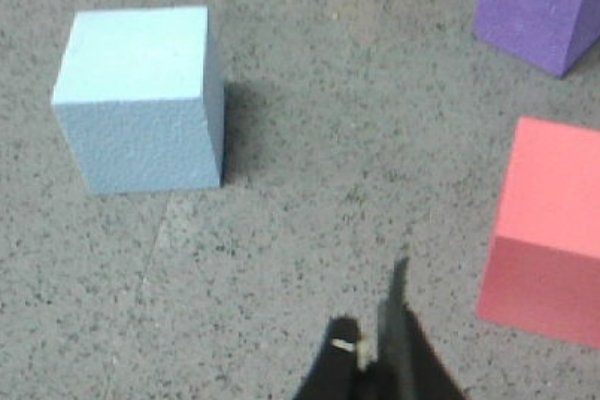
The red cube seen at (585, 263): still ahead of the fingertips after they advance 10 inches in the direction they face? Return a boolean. false
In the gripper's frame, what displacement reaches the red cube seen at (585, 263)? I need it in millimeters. right: 72, down: 46, forward: 125
